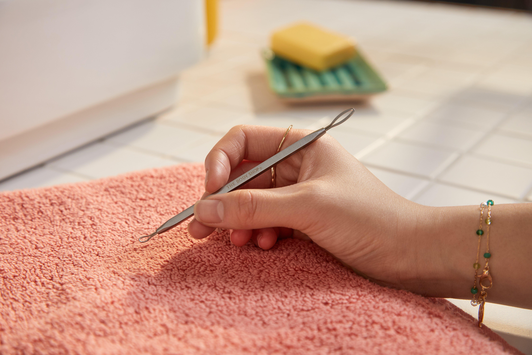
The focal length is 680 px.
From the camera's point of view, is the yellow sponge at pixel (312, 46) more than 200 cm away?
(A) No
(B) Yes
A
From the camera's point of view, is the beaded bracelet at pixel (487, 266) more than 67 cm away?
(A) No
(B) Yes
A
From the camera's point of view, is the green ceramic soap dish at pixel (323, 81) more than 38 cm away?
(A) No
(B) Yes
B
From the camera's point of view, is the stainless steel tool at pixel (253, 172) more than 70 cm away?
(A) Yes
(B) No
B
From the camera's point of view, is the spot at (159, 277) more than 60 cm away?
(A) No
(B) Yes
A
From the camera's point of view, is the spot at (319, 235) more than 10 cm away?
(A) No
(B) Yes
B
